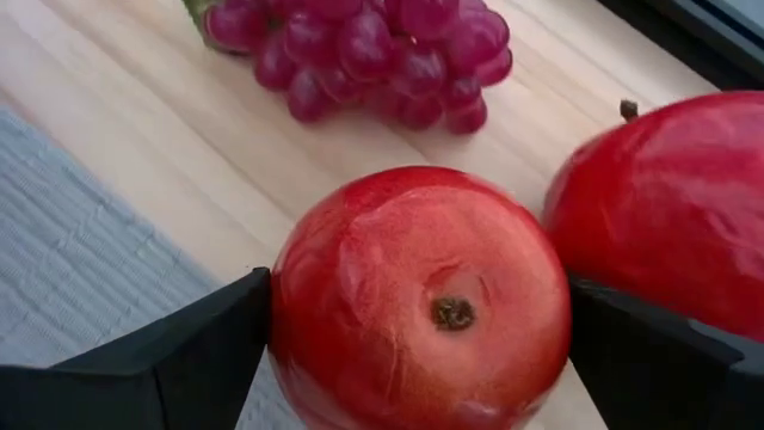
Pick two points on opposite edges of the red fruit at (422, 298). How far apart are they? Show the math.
Physical size ≈ 6.6 cm
Endpoints: (272, 298), (568, 298)
Size in pixels = 568 - 272 = 296 px
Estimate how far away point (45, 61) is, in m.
0.15
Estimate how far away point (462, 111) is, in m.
0.14
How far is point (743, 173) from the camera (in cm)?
8.5
